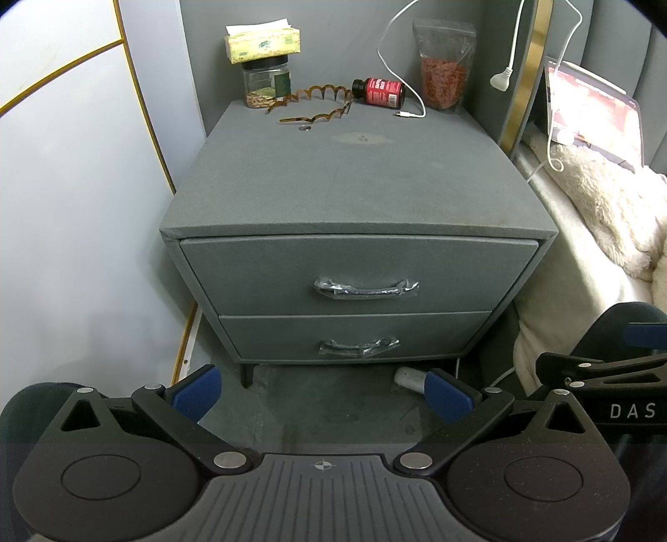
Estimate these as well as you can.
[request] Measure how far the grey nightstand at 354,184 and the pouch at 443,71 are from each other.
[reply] 0.355 m
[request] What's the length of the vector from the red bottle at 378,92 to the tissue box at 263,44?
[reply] 0.219 m
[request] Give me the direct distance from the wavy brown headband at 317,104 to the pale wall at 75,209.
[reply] 0.432 m
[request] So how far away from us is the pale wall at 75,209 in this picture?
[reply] 0.293 m
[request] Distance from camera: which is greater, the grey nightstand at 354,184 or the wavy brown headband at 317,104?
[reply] The wavy brown headband
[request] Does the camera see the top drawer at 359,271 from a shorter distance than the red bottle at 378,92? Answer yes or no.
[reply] Yes
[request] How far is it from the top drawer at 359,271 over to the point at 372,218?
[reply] 0.080 m
